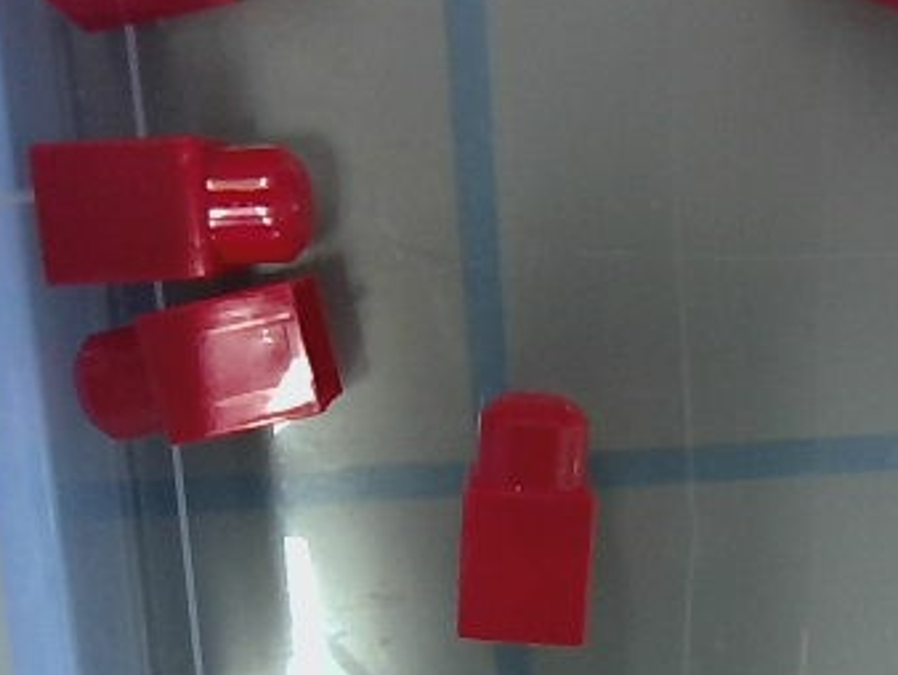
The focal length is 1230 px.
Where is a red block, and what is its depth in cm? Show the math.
Pixel: (530, 514)
Edges: (520, 641), (539, 394)
Size in the image = sqrt((539 - 520)^2 + (641 - 394)^2) = 248 px
True size ≈ 5.8 cm
Depth = focal length * true size / size in the image = 1230 * 5.8 / 248 = 28.8 cm
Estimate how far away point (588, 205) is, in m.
0.31
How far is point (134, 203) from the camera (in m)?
0.27
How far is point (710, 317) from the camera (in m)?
0.31
